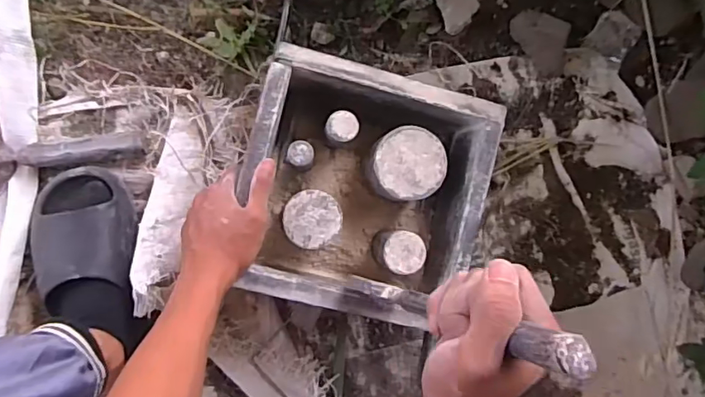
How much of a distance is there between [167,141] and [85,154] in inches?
3.45

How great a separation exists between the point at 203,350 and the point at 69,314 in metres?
0.252

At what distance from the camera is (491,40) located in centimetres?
66.9

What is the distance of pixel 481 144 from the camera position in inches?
21.45

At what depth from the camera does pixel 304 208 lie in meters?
0.519

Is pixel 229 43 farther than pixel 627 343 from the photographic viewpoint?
No

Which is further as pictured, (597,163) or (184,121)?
(597,163)

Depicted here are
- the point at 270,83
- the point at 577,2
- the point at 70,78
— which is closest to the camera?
the point at 270,83

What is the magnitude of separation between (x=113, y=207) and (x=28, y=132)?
0.432 feet

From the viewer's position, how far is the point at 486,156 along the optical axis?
544mm

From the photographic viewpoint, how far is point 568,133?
27.10 inches

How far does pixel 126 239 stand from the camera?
58.7 cm

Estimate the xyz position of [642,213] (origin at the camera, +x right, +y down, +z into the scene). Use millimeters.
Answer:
(384, 20, 701)

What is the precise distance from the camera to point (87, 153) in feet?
1.916

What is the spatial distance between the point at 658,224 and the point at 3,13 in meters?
0.826

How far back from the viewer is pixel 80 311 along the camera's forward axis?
552mm

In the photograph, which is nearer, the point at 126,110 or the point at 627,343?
the point at 126,110

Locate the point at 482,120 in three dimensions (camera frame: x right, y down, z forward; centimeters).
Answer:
(13.5, -8.1, 54.7)

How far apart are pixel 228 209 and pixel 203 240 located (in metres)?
0.035

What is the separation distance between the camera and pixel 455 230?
55.1 centimetres

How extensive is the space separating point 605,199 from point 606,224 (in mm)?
33

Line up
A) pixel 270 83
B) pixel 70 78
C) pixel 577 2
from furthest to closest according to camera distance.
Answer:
pixel 577 2
pixel 70 78
pixel 270 83

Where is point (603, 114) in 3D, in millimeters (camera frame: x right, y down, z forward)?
(324, -108, 683)
